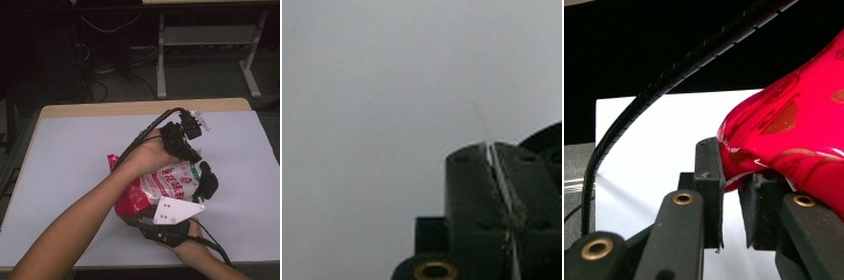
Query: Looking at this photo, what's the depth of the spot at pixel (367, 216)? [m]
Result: 0.259 meters
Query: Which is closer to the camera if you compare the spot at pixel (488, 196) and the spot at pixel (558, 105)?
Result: the spot at pixel (488, 196)
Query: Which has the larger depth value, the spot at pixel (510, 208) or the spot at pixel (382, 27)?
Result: the spot at pixel (382, 27)
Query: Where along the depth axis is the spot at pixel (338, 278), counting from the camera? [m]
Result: 0.250 meters
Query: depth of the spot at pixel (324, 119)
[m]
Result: 0.273 meters
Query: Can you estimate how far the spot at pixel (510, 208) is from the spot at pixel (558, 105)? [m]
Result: 0.199 meters
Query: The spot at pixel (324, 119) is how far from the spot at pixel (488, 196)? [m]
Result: 0.191 meters
